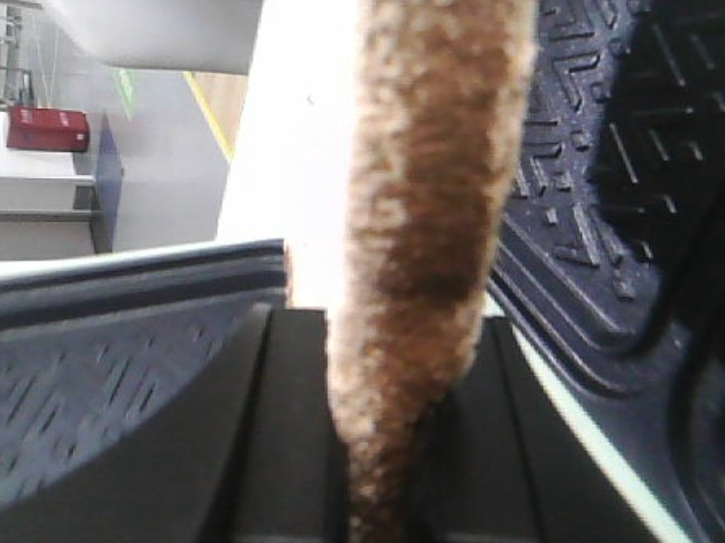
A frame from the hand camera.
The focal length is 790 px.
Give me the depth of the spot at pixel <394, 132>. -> 6.9cm
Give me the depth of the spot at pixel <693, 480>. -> 18.3cm
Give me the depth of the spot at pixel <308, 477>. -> 8.4cm
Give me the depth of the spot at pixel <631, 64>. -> 19.7cm
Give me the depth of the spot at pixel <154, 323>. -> 25.7cm
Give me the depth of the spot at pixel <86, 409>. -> 23.6cm
